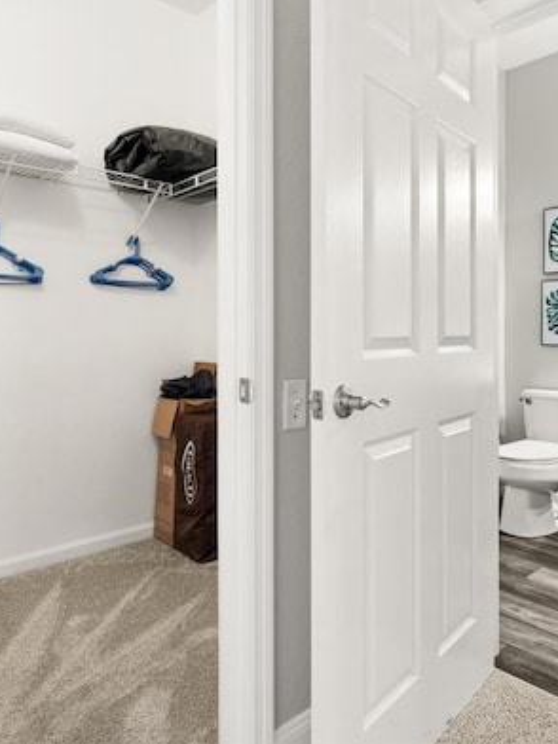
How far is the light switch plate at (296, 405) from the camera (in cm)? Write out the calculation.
Endpoints: (294, 379), (294, 430)
True span ≈ 12.2 cm
Span in the image = 430 - 379 = 51 px
Focal length ≈ 590 px
Depth = focal length × true span / span in the image = 590 × 12.2 / 51 = 141.1 cm
